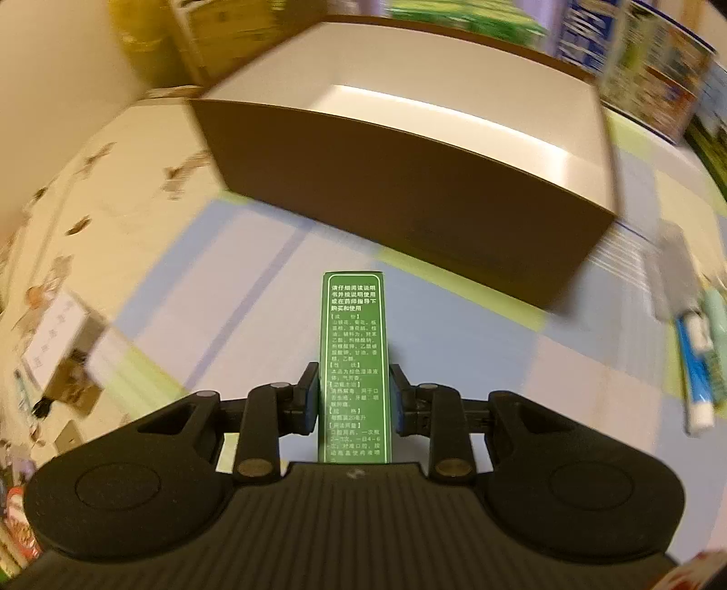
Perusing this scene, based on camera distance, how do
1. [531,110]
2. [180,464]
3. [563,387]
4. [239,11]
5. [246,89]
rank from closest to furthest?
[180,464] < [563,387] < [246,89] < [531,110] < [239,11]

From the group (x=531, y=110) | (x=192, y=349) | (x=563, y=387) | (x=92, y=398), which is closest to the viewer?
(x=563, y=387)

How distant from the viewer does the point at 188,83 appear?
1120 mm

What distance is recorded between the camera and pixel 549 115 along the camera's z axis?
31.6 cm

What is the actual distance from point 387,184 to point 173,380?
0.221 m

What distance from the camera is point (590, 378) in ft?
0.702

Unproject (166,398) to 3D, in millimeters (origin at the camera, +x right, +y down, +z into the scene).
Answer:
(-150, 88, 228)

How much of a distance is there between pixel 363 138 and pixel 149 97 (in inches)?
60.31

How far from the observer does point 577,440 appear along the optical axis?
0.060m

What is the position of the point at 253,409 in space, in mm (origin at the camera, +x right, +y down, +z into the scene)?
(-28, 33, 85)

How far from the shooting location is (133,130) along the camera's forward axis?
1.002 metres

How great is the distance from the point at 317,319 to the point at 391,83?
33.6 centimetres

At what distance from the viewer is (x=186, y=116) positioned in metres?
0.971

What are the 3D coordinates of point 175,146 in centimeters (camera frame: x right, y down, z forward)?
(-56.4, -44.1, 88.4)

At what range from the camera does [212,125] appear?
0.815 feet

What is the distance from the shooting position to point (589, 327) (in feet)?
0.773

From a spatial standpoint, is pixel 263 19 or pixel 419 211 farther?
pixel 263 19

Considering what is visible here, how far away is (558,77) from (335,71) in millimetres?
300

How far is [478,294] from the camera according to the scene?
0.846 feet

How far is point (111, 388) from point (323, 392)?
9.07 inches

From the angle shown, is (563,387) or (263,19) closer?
(563,387)

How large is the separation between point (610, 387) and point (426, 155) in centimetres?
23.0

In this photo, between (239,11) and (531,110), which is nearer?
(531,110)
